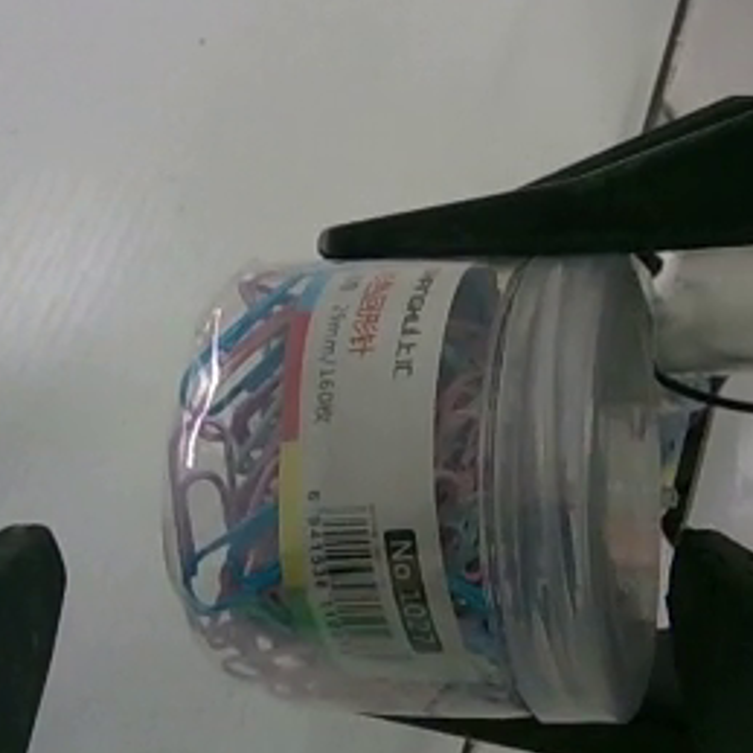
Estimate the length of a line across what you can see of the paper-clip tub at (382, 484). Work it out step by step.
True span: about 5.4 cm
Edge pixels: (425, 263), (425, 716)
Apparent span = 716 - 263 = 453 px
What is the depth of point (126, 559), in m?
0.33
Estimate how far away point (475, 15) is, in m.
0.47
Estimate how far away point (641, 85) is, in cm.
57.9
